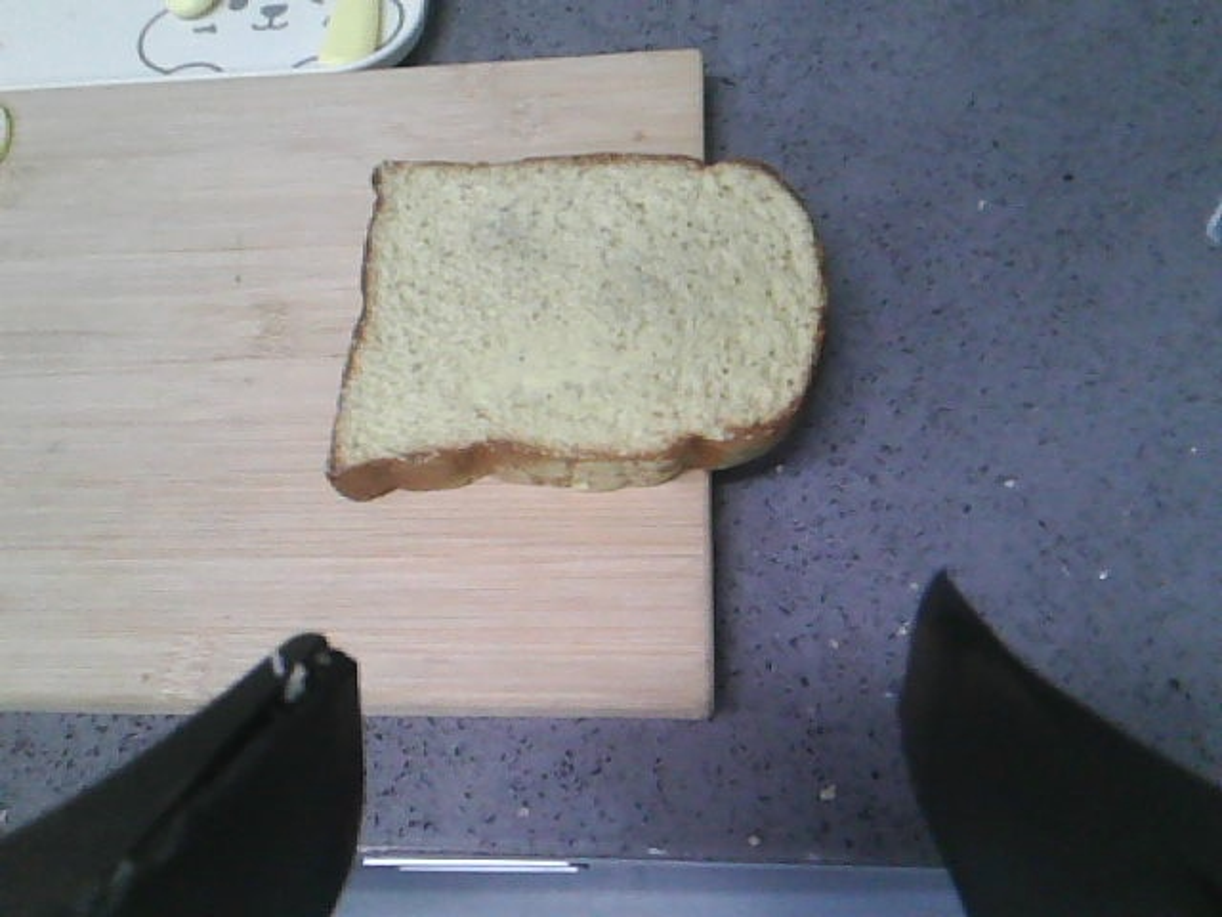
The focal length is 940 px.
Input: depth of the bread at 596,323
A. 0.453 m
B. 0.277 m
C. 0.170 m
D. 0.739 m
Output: B
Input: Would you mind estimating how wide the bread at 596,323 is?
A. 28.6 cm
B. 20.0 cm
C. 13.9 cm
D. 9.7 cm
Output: C
